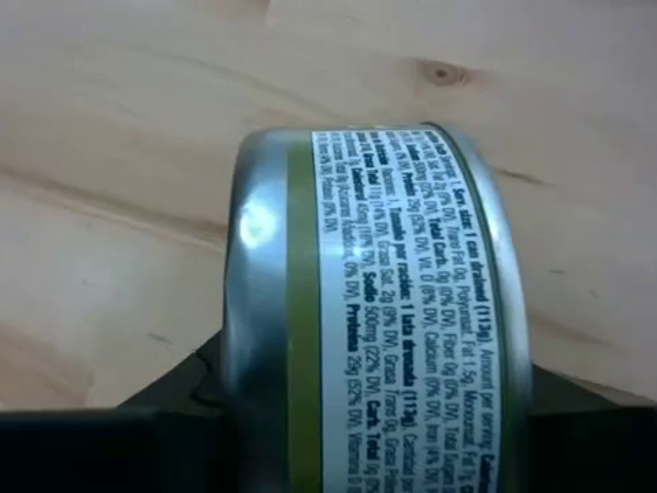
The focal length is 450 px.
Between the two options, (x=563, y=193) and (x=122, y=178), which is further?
(x=122, y=178)

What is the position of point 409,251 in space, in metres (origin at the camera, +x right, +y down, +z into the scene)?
(0.011, 0.001, 0.063)

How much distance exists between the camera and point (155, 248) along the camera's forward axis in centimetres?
15.5

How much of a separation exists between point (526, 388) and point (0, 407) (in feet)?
0.590

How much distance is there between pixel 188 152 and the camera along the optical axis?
0.158 metres

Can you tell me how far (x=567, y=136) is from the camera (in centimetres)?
14.1

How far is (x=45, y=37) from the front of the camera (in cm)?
17.4

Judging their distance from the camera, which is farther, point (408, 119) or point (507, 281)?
point (408, 119)

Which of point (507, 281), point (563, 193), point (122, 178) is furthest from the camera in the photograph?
point (122, 178)

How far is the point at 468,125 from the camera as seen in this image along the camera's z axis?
0.477 ft

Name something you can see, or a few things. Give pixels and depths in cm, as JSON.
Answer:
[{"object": "tuna can", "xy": [379, 295], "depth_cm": 6.0}]

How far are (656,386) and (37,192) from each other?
215 millimetres

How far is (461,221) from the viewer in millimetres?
66

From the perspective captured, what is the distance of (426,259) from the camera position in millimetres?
62

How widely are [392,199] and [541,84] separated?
10.5 centimetres

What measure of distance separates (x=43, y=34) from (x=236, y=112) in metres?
0.094

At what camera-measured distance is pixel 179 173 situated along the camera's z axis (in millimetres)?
157

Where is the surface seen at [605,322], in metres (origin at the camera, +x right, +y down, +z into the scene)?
(0.079, 0.022, 0.133)
